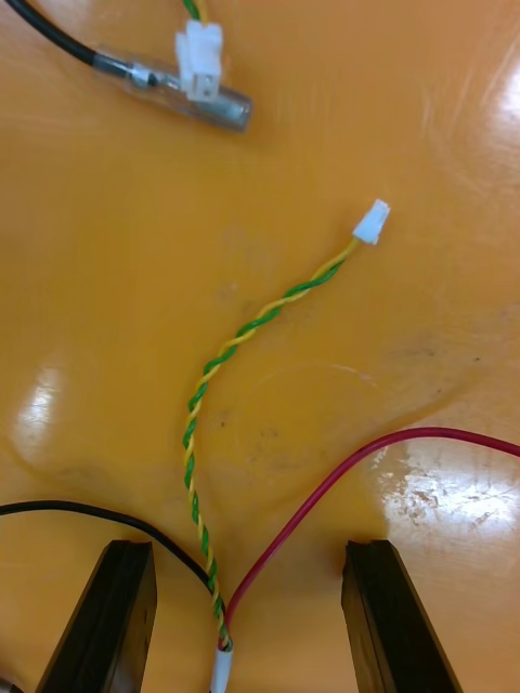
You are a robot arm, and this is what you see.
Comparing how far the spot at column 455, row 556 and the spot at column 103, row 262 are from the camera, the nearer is the spot at column 103, row 262.
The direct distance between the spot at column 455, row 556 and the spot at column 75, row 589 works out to 9.6 cm.
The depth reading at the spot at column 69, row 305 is 7.7 cm.
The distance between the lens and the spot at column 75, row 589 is 10.9 cm.
